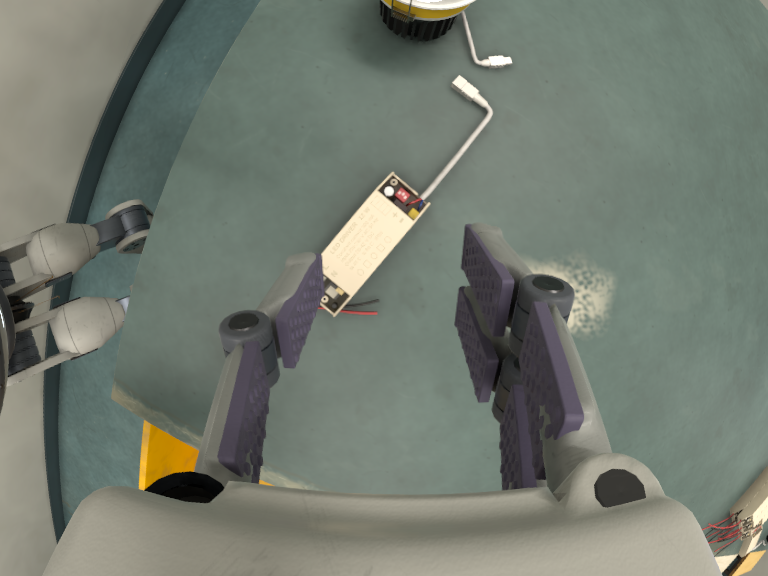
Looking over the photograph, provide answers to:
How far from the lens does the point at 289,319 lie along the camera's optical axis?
0.335 feet

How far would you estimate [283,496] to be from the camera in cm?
4.1

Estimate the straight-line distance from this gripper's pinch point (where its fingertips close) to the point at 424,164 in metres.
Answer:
0.183

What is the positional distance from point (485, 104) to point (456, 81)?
0.030 meters

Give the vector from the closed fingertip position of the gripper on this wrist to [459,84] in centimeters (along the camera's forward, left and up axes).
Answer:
(13.3, -5.7, 16.5)

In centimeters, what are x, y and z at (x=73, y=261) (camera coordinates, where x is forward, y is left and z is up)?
(53.0, 58.0, 5.0)

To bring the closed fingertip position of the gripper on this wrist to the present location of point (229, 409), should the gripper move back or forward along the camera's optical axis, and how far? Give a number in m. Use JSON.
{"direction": "back", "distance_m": 0.061}

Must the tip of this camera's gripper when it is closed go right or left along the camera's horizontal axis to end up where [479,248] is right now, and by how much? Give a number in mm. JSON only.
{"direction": "right", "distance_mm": 28}

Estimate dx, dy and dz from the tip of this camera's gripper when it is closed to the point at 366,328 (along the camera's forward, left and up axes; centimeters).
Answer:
(17.1, 1.7, -3.0)

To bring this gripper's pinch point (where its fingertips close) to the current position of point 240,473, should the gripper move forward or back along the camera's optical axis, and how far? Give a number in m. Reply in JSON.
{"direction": "back", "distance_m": 0.070}

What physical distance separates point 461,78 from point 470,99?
19 millimetres

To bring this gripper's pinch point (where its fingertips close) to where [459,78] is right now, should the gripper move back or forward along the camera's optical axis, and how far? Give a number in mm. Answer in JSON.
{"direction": "forward", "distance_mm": 132}

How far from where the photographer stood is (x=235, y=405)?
7.0cm

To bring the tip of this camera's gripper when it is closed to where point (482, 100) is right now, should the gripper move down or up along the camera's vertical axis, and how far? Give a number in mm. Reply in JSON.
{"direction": "up", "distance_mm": 152}

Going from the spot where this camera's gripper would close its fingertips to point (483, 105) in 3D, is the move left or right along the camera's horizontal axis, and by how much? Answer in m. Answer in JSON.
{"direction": "right", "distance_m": 0.077}

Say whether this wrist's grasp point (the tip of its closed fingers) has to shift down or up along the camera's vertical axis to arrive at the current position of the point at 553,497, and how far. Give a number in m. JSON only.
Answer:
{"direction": "down", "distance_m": 0.024}

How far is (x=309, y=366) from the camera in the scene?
30.5 cm

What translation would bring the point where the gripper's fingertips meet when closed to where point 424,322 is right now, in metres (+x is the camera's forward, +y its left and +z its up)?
(0.171, -0.030, -0.025)

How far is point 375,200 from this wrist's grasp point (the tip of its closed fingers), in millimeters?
146
